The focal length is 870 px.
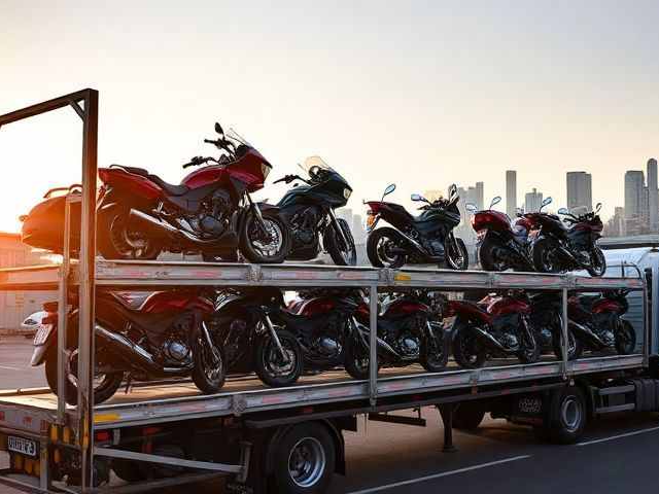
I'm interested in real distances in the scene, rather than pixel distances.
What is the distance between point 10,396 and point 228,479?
2.04m

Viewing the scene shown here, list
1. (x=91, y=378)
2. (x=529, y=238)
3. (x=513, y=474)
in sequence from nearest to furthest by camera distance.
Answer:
(x=91, y=378) < (x=513, y=474) < (x=529, y=238)

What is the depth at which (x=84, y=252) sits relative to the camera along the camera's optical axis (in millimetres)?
6117

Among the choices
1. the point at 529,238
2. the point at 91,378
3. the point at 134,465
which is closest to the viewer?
the point at 91,378

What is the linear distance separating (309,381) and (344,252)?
1.56 meters

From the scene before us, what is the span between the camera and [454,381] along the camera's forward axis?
9461 mm

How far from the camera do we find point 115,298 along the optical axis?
6934mm

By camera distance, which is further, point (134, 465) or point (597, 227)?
point (597, 227)

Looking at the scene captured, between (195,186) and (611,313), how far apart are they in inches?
291

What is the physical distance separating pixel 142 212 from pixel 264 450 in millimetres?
2312

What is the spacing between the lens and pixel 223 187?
26.7 feet

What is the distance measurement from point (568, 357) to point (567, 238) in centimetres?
184

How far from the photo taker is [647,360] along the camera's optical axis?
12777 millimetres

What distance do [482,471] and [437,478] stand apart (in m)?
0.60

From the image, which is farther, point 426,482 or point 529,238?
point 529,238

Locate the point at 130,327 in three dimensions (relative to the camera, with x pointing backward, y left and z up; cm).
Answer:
(-703, 161, -65)

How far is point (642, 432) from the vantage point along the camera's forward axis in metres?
12.2

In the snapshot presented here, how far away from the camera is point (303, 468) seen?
312 inches

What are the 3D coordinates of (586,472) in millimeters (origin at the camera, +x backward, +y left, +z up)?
(-9265, -2757, -2426)

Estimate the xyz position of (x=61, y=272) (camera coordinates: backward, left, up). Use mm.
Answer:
(-6313, 1940, -183)

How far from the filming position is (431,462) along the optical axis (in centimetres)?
1001

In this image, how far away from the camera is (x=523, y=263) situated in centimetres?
1185

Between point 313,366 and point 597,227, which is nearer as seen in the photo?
point 313,366
